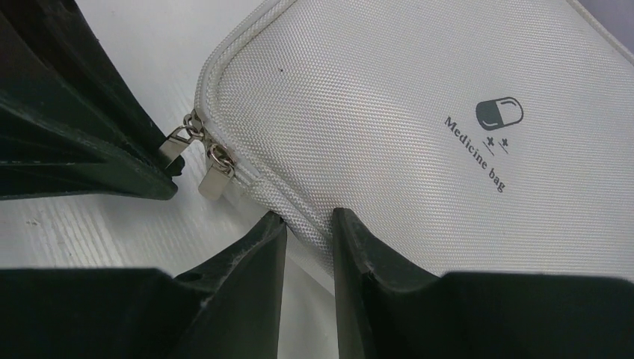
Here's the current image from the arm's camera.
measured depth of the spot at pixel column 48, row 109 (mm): 82
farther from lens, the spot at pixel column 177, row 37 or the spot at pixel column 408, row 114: spot at pixel column 177, row 37
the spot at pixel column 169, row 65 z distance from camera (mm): 212
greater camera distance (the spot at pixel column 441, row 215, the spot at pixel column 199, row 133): spot at pixel column 441, row 215
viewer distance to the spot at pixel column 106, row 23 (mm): 206
